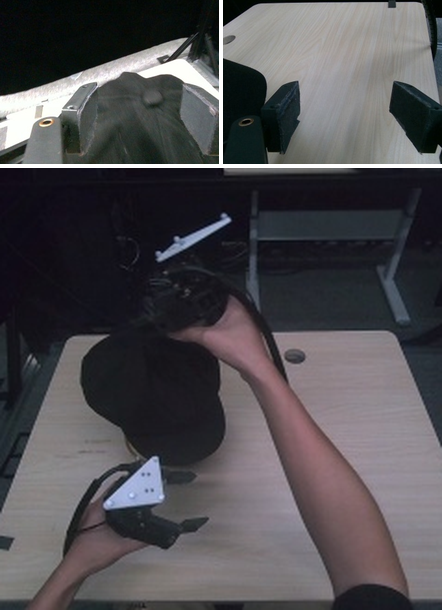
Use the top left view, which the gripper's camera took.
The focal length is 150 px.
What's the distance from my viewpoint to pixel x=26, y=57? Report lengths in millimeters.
1014 mm
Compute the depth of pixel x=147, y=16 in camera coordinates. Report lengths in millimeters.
1106 mm
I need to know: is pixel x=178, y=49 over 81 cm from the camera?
yes
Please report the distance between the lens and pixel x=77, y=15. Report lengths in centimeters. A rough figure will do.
93 cm
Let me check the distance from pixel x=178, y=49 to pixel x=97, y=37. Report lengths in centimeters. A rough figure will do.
79 cm
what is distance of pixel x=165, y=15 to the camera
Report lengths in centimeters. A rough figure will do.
115 cm
